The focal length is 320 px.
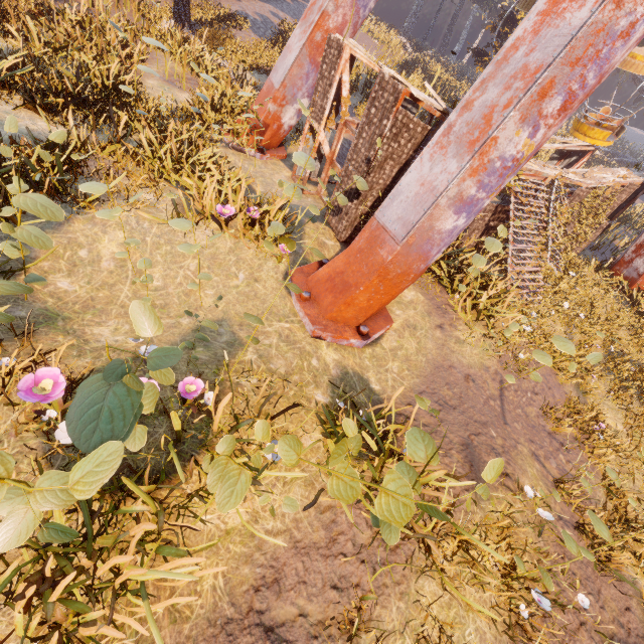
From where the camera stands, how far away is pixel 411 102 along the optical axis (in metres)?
11.0

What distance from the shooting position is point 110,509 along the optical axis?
3309 millimetres

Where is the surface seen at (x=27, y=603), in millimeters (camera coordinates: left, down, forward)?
(2430, 2322, 2658)

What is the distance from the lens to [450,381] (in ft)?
24.2

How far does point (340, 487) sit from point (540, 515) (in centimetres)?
404

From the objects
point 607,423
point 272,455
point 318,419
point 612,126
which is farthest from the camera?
point 612,126

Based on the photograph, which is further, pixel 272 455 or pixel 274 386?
pixel 274 386

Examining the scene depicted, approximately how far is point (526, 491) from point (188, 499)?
5.31 meters

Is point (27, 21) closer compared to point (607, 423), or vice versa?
point (607, 423)

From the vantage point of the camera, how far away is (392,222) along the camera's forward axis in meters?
6.43

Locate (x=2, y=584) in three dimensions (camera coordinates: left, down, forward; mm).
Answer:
(2457, 2016, 2477)

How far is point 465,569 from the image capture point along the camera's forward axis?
429 centimetres

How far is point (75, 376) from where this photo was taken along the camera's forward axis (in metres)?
4.31

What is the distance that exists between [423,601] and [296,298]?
539cm

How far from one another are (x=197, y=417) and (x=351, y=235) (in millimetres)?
6637

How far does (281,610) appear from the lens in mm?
3936

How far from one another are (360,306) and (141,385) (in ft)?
18.2

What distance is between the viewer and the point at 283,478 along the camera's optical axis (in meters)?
4.71

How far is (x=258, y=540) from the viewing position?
4320mm

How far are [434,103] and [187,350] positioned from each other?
24.2 feet

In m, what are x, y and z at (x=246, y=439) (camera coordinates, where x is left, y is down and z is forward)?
(1.00, 1.54, 4.22)

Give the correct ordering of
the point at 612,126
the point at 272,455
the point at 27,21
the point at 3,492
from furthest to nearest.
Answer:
1. the point at 612,126
2. the point at 27,21
3. the point at 272,455
4. the point at 3,492

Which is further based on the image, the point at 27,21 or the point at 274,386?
the point at 27,21
